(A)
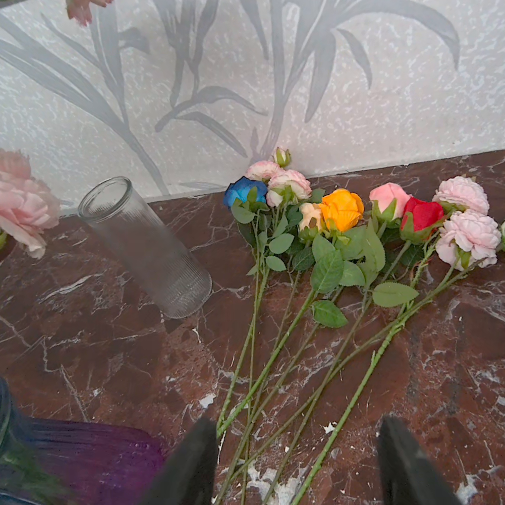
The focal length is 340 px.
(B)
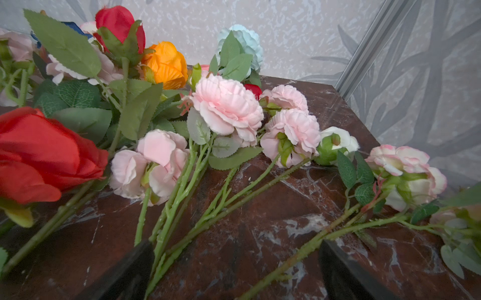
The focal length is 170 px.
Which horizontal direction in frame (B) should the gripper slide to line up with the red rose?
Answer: left
